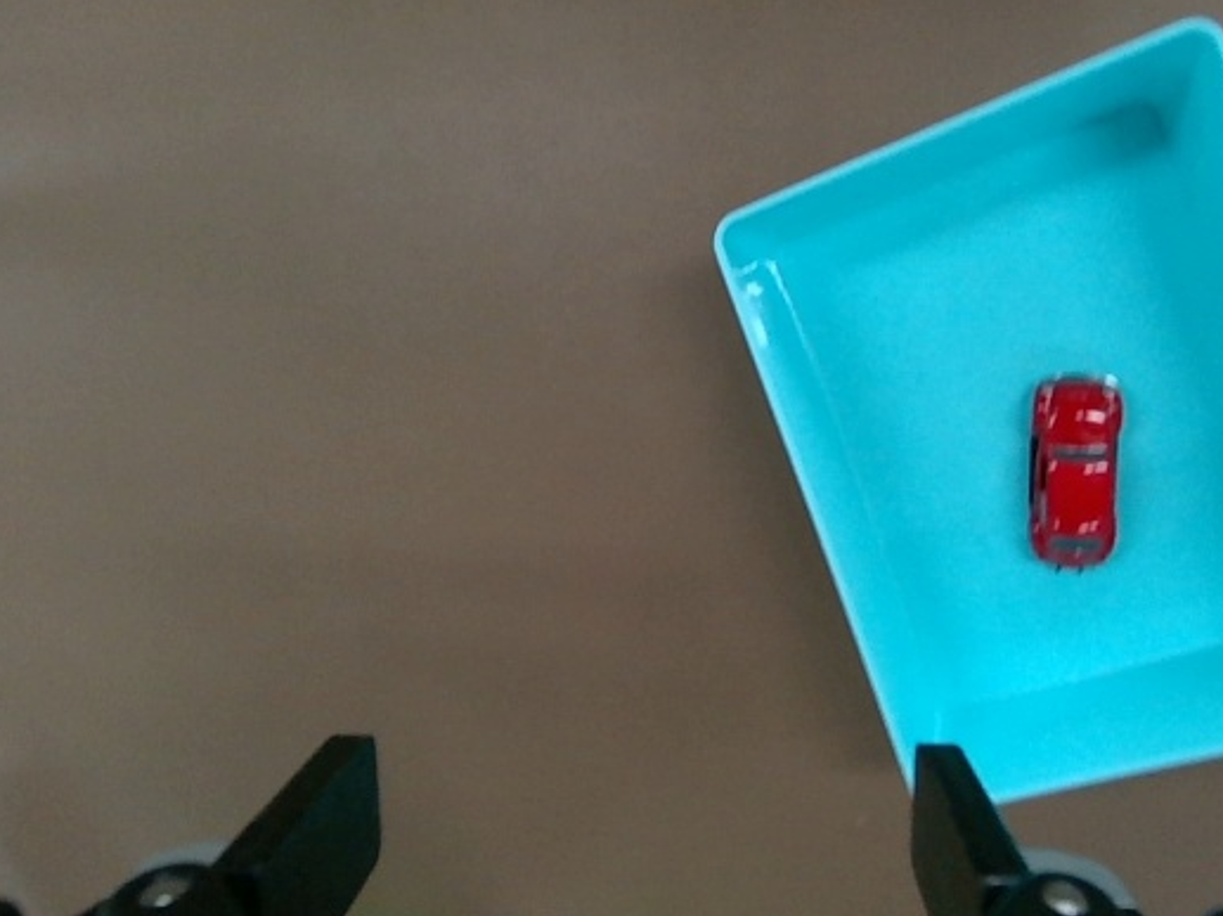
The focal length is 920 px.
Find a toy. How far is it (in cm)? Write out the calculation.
Location: (1077, 469)
Edges: (1070, 569), (1079, 380)
Apparent size = √((1079 − 1070)² + (569 − 380)²) = 189 px
Real size ≈ 10.4 cm
Depth = focal length × real size ÷ apparent size = 920 × 10.4 ÷ 189 = 50.6 cm
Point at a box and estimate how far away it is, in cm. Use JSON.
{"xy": [803, 403], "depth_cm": 50.9}
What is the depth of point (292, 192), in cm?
62.6
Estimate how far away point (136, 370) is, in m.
0.68
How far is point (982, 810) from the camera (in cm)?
12.5
